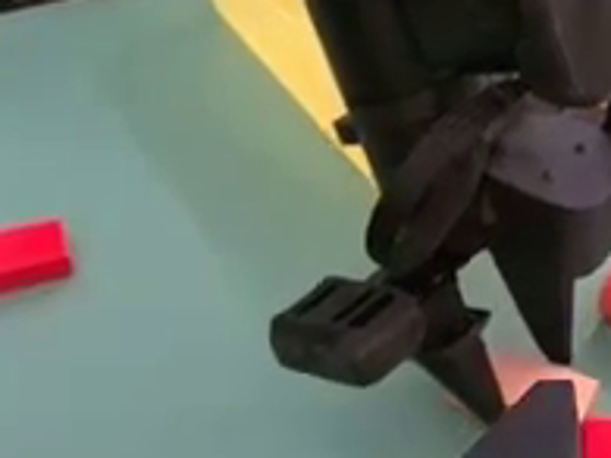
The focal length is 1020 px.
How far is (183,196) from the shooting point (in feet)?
1.91

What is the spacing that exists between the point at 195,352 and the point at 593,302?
0.628 feet

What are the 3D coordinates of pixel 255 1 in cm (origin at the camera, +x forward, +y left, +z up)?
(63.5, 2.6, 13.4)

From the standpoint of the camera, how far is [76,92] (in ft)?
2.16

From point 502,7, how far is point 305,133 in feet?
1.03

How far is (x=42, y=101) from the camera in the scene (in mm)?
655

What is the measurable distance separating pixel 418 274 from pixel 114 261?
21.1 centimetres

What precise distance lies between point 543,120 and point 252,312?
0.20 meters

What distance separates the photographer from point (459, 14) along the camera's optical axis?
322mm

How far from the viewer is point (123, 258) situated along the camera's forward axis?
1.801 feet

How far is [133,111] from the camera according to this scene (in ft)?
2.10

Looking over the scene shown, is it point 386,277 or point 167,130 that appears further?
point 167,130

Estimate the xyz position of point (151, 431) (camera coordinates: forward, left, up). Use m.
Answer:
(0.468, 0.063, -0.087)

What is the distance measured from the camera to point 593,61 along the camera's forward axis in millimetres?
303

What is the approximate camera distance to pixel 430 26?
335 millimetres

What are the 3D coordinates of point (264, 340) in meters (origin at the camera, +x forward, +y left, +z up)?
(0.499, 0.017, -0.052)

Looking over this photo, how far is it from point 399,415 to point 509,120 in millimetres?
154

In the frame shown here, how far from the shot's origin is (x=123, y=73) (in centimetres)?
67.0
